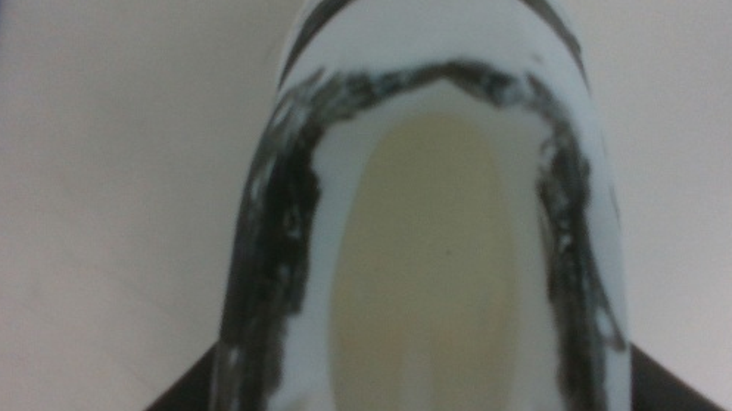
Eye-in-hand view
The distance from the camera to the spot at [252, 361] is 7.7cm.
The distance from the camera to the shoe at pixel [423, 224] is 9.4cm.
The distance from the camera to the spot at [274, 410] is 7.8cm.
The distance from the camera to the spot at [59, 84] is 13.6cm.
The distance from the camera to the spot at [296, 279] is 7.5cm.
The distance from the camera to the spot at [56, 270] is 15.2cm.
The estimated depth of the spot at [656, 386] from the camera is 8.6cm.
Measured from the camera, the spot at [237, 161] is 13.8cm away.
